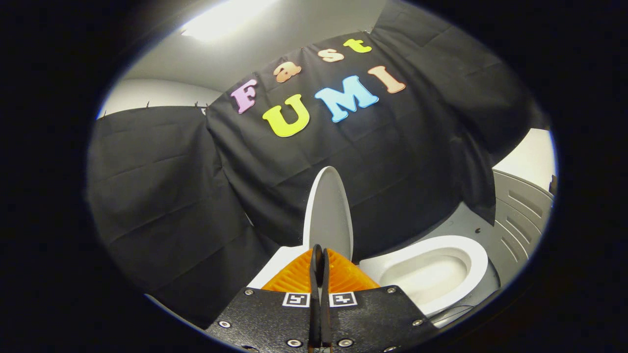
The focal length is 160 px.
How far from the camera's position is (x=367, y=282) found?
3.46 inches

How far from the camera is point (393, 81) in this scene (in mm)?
835

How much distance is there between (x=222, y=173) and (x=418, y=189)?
55.27 inches

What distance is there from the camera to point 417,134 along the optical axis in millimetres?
890

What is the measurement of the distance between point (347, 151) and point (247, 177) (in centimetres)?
70.2

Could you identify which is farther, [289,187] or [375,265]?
[289,187]

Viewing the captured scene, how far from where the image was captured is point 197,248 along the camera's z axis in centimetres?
65.0

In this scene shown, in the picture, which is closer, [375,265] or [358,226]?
[375,265]

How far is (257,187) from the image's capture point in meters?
1.05

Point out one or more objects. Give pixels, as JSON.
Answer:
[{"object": "grey ribbed panel", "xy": [520, 215]}, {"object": "toilet lid", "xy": [327, 206]}]

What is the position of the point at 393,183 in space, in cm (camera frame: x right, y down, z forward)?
(47.7, 0.1, 97.1)

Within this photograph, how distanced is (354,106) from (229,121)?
3.082 feet

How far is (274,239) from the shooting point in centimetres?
110.4

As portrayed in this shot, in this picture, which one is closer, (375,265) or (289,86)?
(375,265)

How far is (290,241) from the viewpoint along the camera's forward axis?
109.3cm

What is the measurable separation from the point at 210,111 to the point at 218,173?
0.69 metres

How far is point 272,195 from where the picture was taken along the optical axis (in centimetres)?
105.7

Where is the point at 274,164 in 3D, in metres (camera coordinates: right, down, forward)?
(-0.301, -0.139, 1.021)
